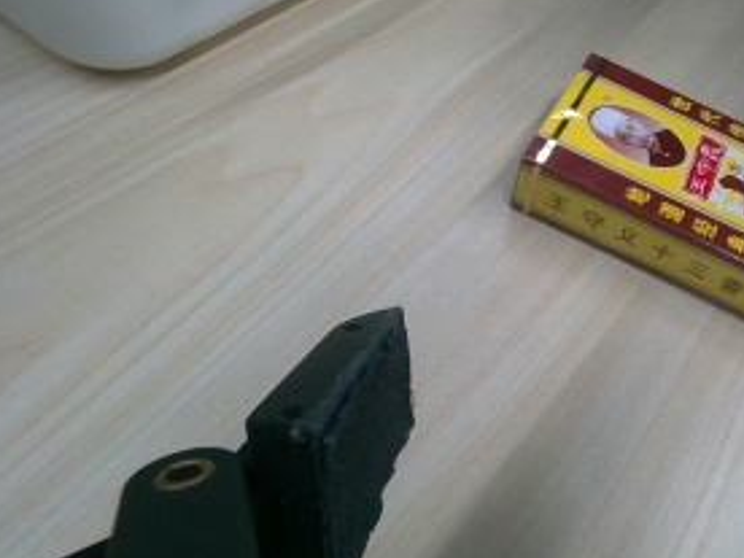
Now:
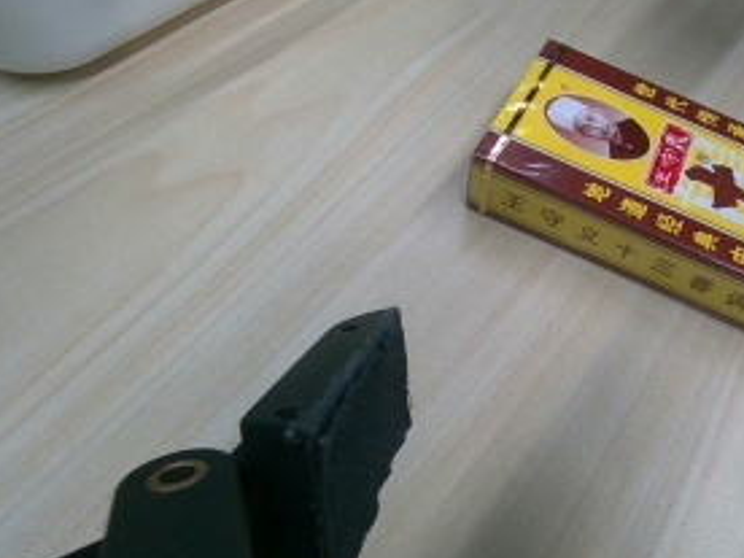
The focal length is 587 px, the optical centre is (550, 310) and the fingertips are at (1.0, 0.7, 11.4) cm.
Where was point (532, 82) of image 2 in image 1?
[576, 92]
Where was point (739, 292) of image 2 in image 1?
out of view
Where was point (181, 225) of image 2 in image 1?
[246, 214]
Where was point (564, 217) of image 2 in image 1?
[606, 218]
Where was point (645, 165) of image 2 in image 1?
[682, 173]
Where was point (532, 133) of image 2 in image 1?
[577, 139]
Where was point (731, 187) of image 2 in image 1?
out of view
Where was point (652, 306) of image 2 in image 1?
[684, 306]
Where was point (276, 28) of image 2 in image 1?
[333, 34]
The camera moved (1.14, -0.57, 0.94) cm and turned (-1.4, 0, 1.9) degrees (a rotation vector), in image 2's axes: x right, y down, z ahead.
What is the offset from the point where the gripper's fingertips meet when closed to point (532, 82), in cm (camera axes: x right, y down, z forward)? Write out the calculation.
In image 1: (576, 92)
Lens distortion: small
With the camera's turn undone = (576, 92) rotated by (1.4, 0, -1.9) degrees = (569, 75)
Parallax in x = 569 - 532 = 37 px
Pixels from centre = 569 - 550 = 19 px
Depth = (focal length · move right - pixels from centre · move ahead) / parallax = (587 · 1.14 - 19 · 0.94) / 37 = (669.18 - 17.86) / 37 = 651.32 / 37 = 17.6 cm
Right of the camera = (x - centre x) · depth / focal length = (532 - 550) · 17.6 / 587 = -0.5 cm
Down from the camera = (y - centre y) · depth / focal length = (82 - 310) · 17.6 / 587 = -6.8 cm
Offset = (right, down, depth) - fingertips = (-0.5, -6.8, 17.6) - (1.0, 0.7, 11.4) = (-1.5, -7.5, 6.2) cm
Between the fingers? no
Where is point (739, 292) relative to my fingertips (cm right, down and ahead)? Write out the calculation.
In image 1: out of view, so can't triangulate
Estimated depth ≈ 16.0 cm
Right of the camera = (x - centre x) · depth / focal length = (739 - 550) · 16.0 / 587 = 5.2 cm
Down from the camera = (y - centre y) · depth / focal length = (292 - 310) · 16.0 / 587 = -0.5 cm
Offset = (right, down, depth) - fingertips = (5.2, -0.5, 16.0) - (1.0, 0.7, 11.4) = (4.2, -1.2, 4.6) cm
Between the fingers? no
